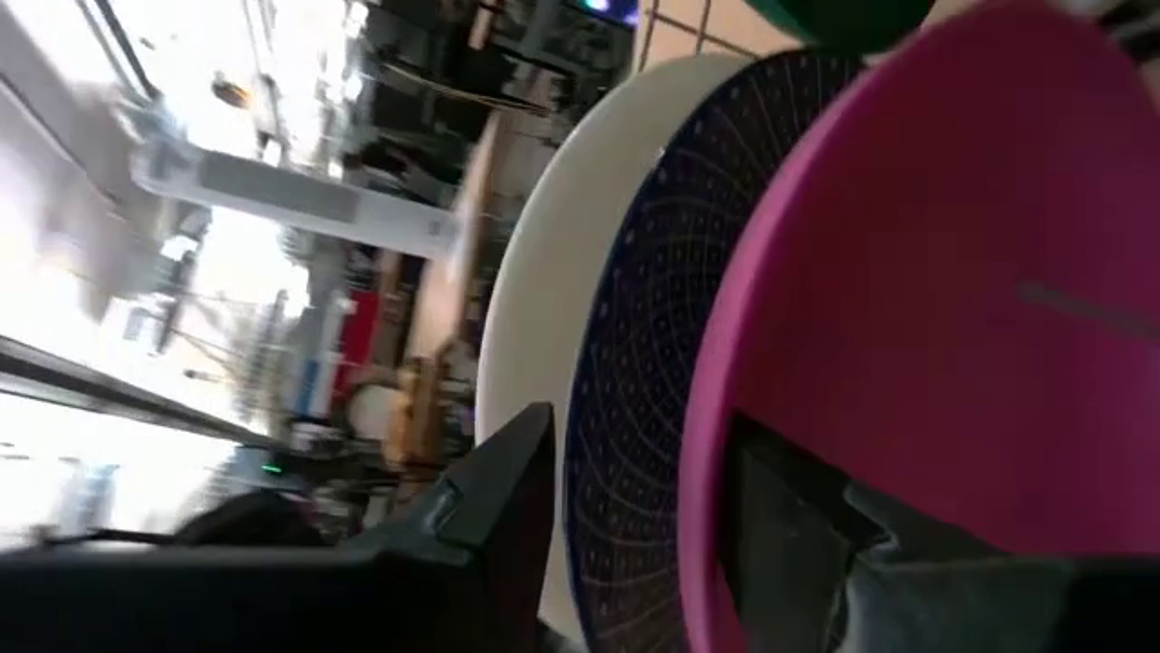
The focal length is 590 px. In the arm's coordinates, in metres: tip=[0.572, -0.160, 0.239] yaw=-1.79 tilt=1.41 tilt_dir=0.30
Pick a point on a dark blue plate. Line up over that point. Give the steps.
Dark blue plate: at (617, 526)
Going straight down, the gripper lands at: (1117, 502)
Error right in the image ≈ -0.032 m
Error up in the image ≈ -0.007 m
Image right, in the arm's axes = (cos(yaw), sin(yaw)) = (cos(-1.79), sin(-1.79)) = (-0.217, -0.976)
Image up, in the arm's axes = (-sin(yaw), cos(yaw)) = (0.976, -0.217)
Move = error right × image right + error up × image up = -0.032 × (-0.217, -0.976) + (-0.007) × (0.976, -0.217) = (0.000, 0.033) m
New position = tip + move = (0.572, -0.160) + (0.000, 0.033) = (0.572, -0.127) m
Length of the move = √(0.000² + 0.033²) = 0.033 m
Lined up before moving (within 0.02 m)? 0.033 ≥ 0.02, so no
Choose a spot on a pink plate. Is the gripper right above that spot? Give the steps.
Pink plate: at (943, 254)
Going straight down, the gripper lands at: (1117, 502)
Error right in the image ≈ 0.023 m (measured in the arm's xy plane; from this camera angle, the point appears left of the landing spot)
Error up in the image ≈ 0.044 m
Image right, in the arm's axes = (cos(yaw), sin(yaw)) = (cos(-1.79), sin(-1.79)) = (-0.217, -0.976)
Image up, in the arm's axes = (-sin(yaw), cos(yaw)) = (0.976, -0.217)
Move = error right × image right + error up × image up = 0.023 × (-0.217, -0.976) + 0.044 × (0.976, -0.217) = (0.038, -0.032) m
New position = tip + move = (0.572, -0.160) + (0.038, -0.032) = (0.610, -0.192) m
Length of the move = √(0.038² + (-0.032)²) = 0.050 m
Lined up (within 0.02 m)? 0.050 ≥ 0.02, so no
